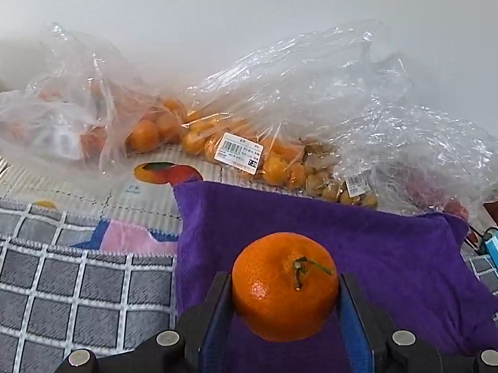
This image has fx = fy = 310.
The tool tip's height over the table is 4.8in.
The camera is 9.0in above the table.
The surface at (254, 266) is 5.6in above the table.
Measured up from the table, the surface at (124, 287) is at 0.0in.
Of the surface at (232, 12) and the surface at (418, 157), the surface at (418, 157) is lower.
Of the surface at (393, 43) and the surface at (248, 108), the surface at (248, 108) is lower.
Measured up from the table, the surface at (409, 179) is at 2.4in.
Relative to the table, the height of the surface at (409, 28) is 9.4in.
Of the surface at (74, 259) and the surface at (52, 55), the surface at (52, 55) is higher.
